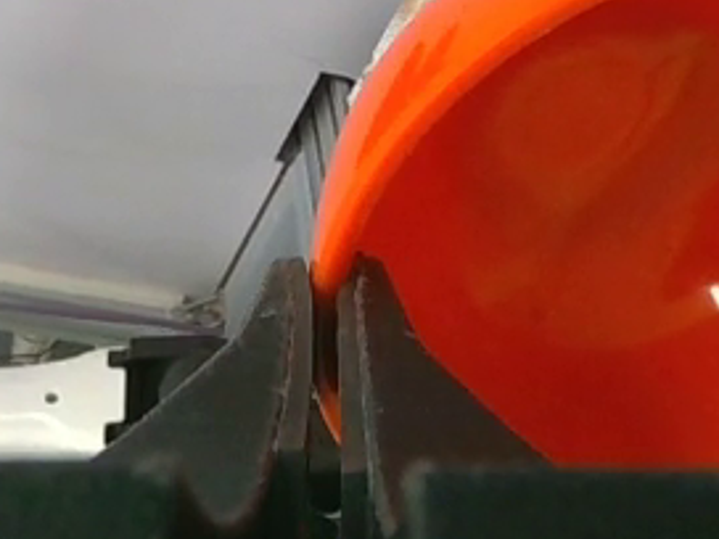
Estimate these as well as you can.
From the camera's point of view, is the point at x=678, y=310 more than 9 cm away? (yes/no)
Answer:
yes
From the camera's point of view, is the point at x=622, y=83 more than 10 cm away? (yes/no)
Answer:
yes
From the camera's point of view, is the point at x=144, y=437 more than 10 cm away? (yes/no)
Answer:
no
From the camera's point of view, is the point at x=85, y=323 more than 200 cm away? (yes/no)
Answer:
no
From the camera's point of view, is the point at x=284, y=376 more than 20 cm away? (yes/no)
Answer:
no
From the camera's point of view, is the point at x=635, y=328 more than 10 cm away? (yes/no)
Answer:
yes
